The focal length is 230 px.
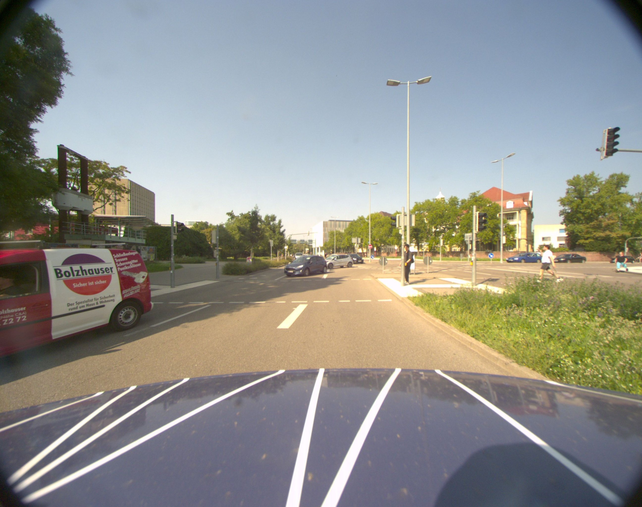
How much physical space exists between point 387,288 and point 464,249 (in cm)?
7785

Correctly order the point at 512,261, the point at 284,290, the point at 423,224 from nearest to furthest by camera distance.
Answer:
the point at 284,290 < the point at 512,261 < the point at 423,224

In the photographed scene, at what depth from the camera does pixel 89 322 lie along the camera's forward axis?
13.6 feet

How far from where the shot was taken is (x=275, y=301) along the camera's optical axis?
805 cm

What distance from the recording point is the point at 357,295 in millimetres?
8889

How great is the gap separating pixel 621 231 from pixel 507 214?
2274 centimetres

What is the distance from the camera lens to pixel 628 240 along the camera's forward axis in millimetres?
52548

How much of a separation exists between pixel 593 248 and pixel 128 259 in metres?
82.3

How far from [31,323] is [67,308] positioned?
443 millimetres

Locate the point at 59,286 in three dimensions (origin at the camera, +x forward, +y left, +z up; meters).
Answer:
(3.78, 4.40, -0.50)

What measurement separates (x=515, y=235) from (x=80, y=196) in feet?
270

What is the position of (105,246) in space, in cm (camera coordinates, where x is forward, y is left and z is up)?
(1657, 1593, 70)

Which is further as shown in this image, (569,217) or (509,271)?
(569,217)

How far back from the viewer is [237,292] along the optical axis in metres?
10.1

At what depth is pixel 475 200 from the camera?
6304 centimetres

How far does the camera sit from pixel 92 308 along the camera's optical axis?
4.19 meters

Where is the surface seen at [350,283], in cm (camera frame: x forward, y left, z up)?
(1221, -151, -148)

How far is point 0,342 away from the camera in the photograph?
312 cm

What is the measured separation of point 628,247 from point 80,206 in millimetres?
103731

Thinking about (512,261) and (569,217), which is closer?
(512,261)

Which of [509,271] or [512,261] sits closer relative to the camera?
[509,271]

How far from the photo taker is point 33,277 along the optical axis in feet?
11.7

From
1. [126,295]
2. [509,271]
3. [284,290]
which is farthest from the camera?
[509,271]
